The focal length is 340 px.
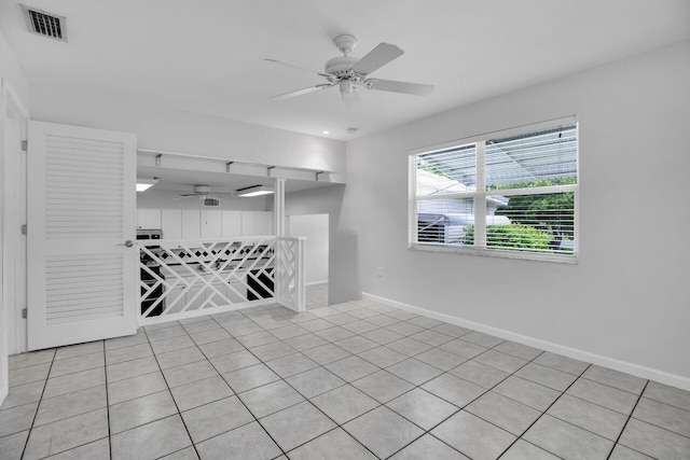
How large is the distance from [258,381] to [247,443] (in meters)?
0.71

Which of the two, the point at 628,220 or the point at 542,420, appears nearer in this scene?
the point at 542,420

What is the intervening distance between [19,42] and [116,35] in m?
0.76

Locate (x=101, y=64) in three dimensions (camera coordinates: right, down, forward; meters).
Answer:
(-2.01, -1.37, 2.80)

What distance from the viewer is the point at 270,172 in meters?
4.81

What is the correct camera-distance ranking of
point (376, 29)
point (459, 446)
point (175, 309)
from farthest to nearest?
point (175, 309)
point (376, 29)
point (459, 446)

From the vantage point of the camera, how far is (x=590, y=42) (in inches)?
96.7

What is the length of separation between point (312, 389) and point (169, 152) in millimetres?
3027

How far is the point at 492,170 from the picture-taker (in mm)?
3637

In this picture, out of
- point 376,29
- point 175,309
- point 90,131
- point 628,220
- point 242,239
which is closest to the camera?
point 376,29

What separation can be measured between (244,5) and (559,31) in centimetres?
209

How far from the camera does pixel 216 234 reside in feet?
24.2

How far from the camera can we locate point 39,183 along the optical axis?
3059mm

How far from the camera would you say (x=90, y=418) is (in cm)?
206

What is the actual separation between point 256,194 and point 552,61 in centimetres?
581

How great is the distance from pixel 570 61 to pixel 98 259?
4587 mm

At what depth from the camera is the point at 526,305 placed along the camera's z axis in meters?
3.30

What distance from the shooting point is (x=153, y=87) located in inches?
129

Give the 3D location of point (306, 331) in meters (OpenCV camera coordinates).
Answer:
(-0.42, 1.10, 3.68)

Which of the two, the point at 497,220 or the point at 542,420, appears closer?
the point at 542,420

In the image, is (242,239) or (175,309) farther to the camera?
(175,309)

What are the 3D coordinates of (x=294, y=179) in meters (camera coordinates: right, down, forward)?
(-0.76, -0.77, 5.12)

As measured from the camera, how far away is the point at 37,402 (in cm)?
224
